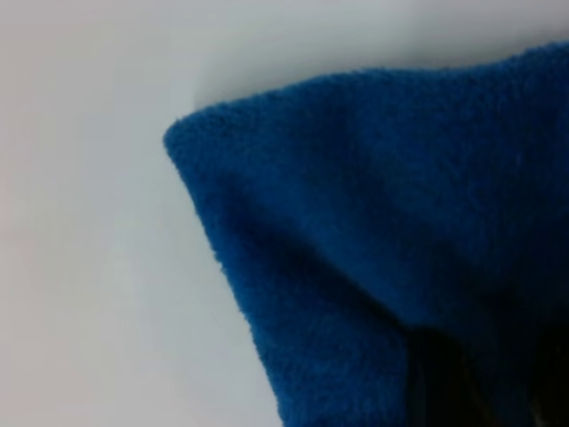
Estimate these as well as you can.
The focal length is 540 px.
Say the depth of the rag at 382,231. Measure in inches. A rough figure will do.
5
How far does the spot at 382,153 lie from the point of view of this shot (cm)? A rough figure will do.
12
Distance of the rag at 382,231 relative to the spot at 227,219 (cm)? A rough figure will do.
4
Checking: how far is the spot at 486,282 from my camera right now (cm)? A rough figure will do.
12
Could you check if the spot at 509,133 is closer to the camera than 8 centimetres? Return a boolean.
False
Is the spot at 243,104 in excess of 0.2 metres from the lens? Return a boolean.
False
